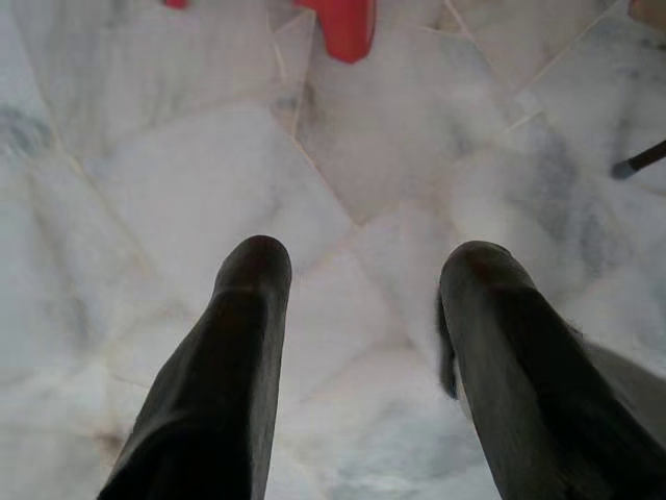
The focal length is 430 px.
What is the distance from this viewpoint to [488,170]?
2.147 ft

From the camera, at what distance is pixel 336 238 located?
2.162 feet

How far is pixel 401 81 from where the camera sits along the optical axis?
656 millimetres

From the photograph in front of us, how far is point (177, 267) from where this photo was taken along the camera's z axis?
671 millimetres

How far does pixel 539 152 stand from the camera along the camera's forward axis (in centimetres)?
65.4

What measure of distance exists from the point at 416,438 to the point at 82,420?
0.534 metres

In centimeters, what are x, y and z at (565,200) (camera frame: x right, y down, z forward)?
(35.7, -7.9, 65.4)

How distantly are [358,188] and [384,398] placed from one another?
32.8cm

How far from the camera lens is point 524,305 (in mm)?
73

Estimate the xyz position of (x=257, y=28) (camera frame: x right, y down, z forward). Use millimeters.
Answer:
(-121, -348, 660)

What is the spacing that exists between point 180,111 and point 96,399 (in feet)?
1.569

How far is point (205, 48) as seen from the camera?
0.663 meters

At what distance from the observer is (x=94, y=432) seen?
684 millimetres

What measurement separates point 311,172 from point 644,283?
54.4 centimetres

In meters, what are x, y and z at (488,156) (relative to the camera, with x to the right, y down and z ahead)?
(0.238, -0.146, 0.654)

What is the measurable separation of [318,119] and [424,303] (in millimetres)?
328

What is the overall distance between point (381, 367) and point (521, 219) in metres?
0.315

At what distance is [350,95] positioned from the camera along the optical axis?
65.8 centimetres
